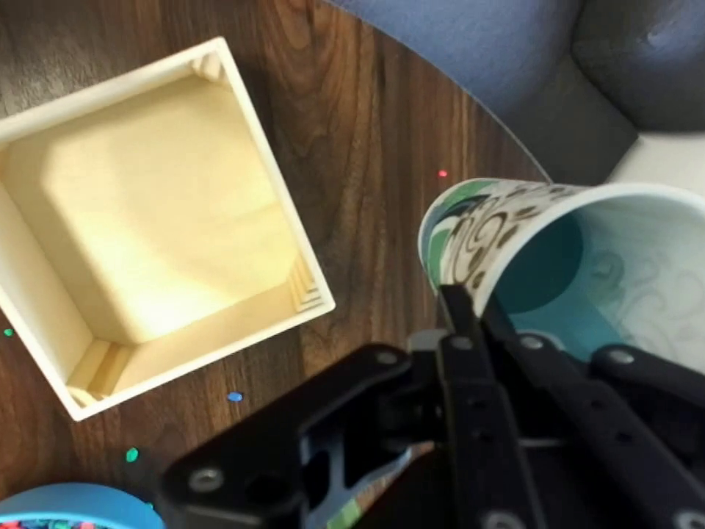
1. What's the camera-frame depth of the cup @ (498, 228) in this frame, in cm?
The cup @ (498, 228) sits about 16.6 cm away.
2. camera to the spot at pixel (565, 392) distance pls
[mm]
The camera is 99 mm from the spot at pixel (565, 392).
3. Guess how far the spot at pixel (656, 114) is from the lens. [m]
Maybe 1.073 m.
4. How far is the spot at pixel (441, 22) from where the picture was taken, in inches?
Around 38.9 in.
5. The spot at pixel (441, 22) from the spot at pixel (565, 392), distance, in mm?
1011 mm
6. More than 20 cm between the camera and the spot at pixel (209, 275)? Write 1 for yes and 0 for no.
1
